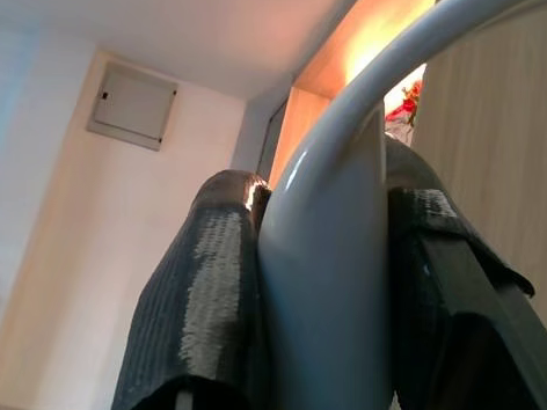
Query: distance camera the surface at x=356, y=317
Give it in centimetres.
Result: About 6.7 cm from the camera.
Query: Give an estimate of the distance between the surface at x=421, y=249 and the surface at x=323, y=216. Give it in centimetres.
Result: About 1.4 cm apart.
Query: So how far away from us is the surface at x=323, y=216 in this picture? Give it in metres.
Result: Estimated at 0.065 m.
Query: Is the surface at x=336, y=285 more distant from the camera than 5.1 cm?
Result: yes
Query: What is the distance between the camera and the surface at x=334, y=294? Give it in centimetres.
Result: Depth: 6.6 cm.
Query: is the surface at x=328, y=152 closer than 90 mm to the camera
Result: yes
